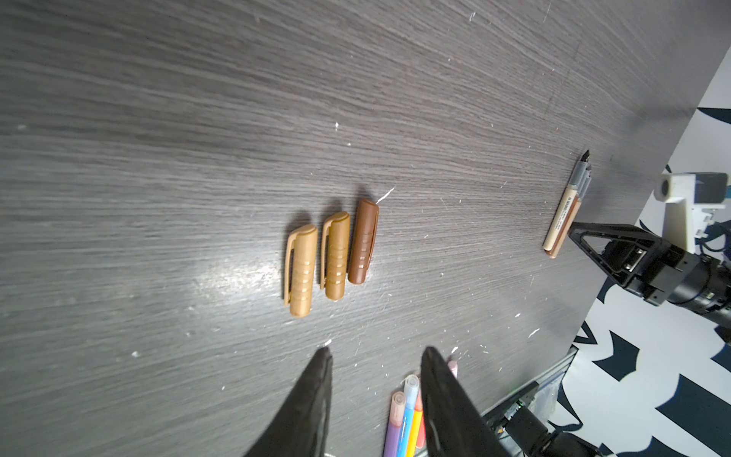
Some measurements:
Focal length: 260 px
Q1. Can you tell how far pixel (498, 383) is from the camera?
A1. It's 46.0 centimeters away.

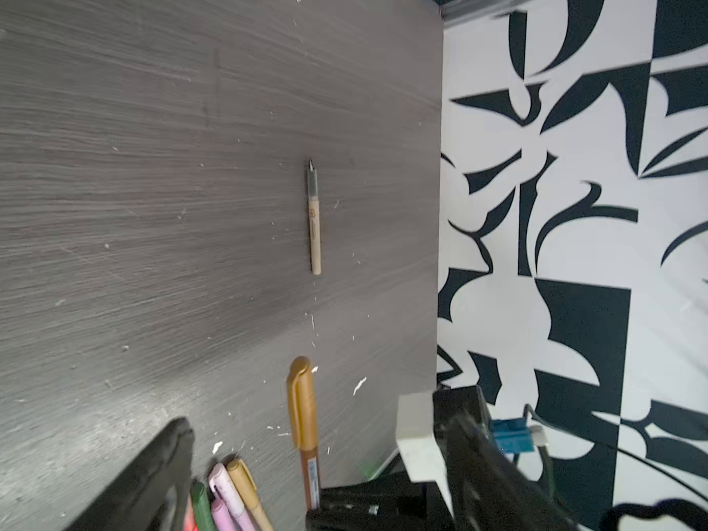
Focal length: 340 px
Q2. Can you tell how far pixel (652, 79) is from the camera?
A2. It's 55.8 centimeters away.

